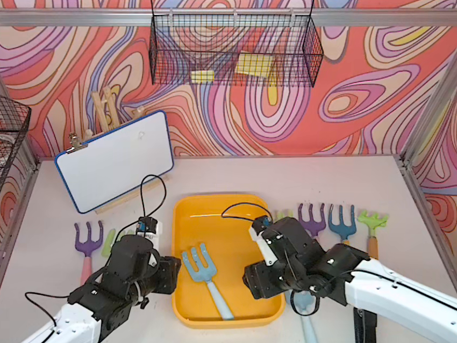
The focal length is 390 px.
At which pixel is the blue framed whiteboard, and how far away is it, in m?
(89, 171), 0.928 m
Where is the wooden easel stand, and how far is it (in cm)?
(105, 114), 92.8 cm
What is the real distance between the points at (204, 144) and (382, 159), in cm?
57.0
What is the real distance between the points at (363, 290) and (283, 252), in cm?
14.5
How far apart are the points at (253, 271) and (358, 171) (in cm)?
64.7
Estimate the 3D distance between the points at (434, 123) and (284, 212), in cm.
51.7
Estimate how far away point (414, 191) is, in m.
1.189
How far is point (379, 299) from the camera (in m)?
0.529
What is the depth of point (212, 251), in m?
0.999
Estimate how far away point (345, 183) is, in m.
1.178
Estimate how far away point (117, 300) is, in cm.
61.2
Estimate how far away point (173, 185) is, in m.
1.179
